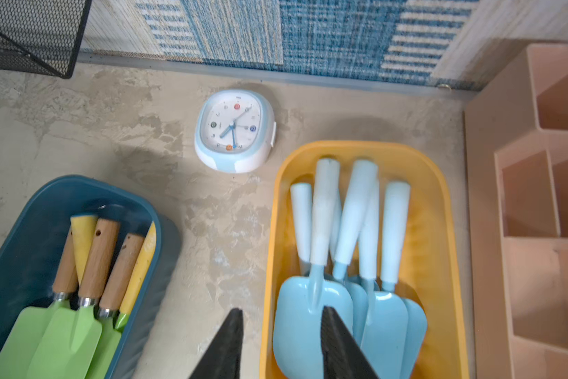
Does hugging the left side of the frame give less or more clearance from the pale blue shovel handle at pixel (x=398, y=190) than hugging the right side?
more
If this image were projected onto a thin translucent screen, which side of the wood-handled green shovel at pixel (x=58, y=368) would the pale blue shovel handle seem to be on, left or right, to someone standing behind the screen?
left
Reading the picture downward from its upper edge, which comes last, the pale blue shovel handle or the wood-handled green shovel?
the wood-handled green shovel
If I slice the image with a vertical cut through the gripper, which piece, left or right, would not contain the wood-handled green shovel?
right
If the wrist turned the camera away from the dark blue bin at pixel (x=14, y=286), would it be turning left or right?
right
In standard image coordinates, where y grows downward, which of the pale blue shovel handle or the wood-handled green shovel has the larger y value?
the wood-handled green shovel
